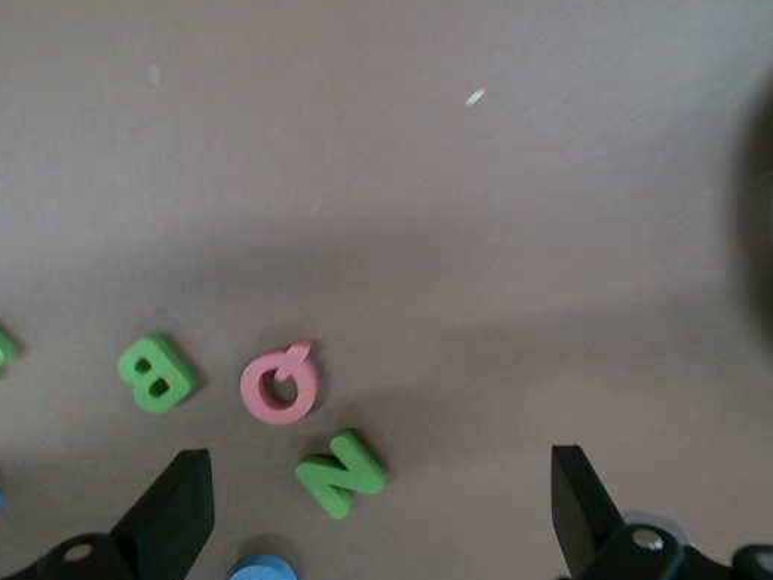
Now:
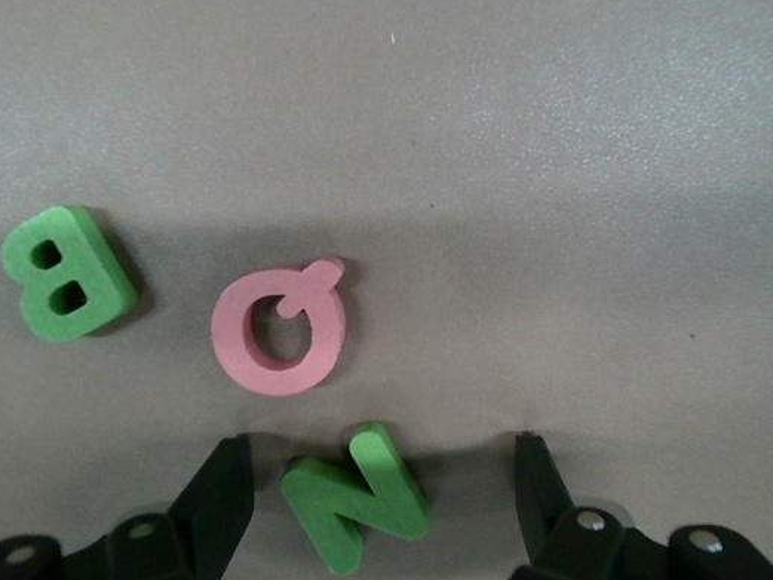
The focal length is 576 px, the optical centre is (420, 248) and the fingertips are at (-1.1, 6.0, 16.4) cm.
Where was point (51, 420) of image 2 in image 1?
[160, 455]
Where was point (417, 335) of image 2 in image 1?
[360, 377]
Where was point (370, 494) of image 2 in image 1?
[347, 471]
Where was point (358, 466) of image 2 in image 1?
[337, 456]
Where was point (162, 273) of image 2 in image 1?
[208, 363]
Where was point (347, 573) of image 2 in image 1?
[342, 516]
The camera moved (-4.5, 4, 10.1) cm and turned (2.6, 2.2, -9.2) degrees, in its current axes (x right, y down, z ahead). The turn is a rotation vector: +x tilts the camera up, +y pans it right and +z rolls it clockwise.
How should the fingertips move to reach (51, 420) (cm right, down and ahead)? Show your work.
Match in image 1: (160, 455)
Lens distortion: small
Without the rotation = (160, 455) rotated by (-2.6, -2.2, 9.2) degrees = (95, 441)
Parallax in x = 95 - 51 = 44 px
Pixels from centre = 95 - 420 = -325 px
Depth = (focal length × move right - pixels from centre × move ahead) / parallax = (576 × (-4.5) - (-325) × 10.1) / 44 = (-2592 - (-3282.5)) / 44 = 690.5 / 44 = 15.7 cm
Right of the camera = (x - centre x) × depth / focal length = (51 - 420) × 15.7 / 576 = -10.1 cm
Down from the camera = (y - centre y) × depth / focal length = (420 - 248) × 15.7 / 576 = 4.7 cm
From the fingertips = (right, down, depth) - fingertips = (-10.1, 4.7, 15.7) - (-1.1, 6.0, 16.4) = (-9.0, -1.3, -0.7) cm
Between the fingers? no
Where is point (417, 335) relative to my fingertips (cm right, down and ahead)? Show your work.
Match in image 1: (360, 377)
Lens distortion: small
Without the rotation = (360, 377) rotated by (-2.6, -2.2, 9.2) degrees = (315, 392)
Parallax in x = 315 - 417 = -102 px
Pixels from centre = 315 - 420 = -105 px
Depth = (focal length × move right - pixels from centre × move ahead) / parallax = (576 × (-4.5) - (-105) × 10.1) / (-102) = (-2592 - (-1060.5)) / (-102) = -1531.5 / (-102) = 15.0 cm
Right of the camera = (x - centre x) × depth / focal length = (417 - 420) × 15.0 / 576 = -0.1 cm
Down from the camera = (y - centre y) × depth / focal length = (335 - 248) × 15.0 / 576 = 2.3 cm
From the fingertips = (right, down, depth) - fingertips = (-0.1, 2.3, 15.0) - (-1.1, 6.0, 16.4) = (1.0, -3.7, -1.4) cm
Between the fingers? no
